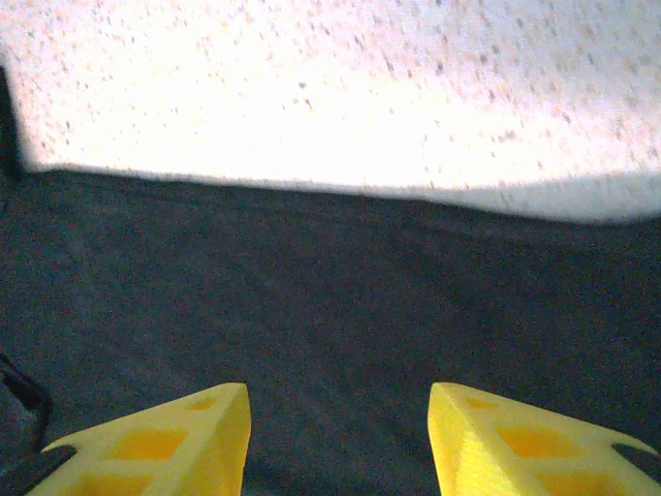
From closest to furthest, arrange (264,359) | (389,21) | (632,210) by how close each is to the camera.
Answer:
(632,210) < (389,21) < (264,359)

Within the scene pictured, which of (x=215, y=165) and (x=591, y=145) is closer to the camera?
(x=591, y=145)

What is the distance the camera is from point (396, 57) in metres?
0.201

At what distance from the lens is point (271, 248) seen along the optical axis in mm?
229

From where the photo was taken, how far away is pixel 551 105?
18.3 cm

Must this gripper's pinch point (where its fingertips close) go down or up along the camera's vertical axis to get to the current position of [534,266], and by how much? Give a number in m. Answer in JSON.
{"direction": "up", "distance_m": 0.028}

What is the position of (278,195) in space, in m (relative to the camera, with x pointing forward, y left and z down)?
(0.226, 0.030, -0.031)

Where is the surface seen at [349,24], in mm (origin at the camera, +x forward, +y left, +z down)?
(206, -9, -117)

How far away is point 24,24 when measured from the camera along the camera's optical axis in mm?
269

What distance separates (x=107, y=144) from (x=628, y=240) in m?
0.295

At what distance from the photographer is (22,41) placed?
27.1 centimetres

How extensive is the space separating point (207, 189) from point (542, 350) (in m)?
0.201

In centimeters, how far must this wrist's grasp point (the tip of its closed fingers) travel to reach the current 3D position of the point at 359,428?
14.6

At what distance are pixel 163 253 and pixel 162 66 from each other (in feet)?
0.371

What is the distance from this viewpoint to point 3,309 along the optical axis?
29.7cm

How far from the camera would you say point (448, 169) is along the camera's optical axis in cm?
20.0

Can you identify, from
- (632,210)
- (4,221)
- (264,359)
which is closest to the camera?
(632,210)

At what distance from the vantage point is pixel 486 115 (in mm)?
192

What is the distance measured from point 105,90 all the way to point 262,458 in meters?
0.250

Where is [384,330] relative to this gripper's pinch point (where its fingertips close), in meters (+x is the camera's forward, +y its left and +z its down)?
(0.122, -0.027, 0.007)

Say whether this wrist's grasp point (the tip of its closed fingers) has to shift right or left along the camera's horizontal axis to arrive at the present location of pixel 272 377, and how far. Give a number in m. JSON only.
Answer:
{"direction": "left", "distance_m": 0.036}

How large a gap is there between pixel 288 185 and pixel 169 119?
88 millimetres

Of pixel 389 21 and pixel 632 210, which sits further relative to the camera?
pixel 389 21

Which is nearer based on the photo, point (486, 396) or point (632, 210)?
point (486, 396)

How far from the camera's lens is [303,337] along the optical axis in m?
0.229

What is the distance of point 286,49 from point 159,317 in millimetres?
178

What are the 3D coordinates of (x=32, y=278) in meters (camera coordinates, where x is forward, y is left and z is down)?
(0.287, 0.215, 0.019)
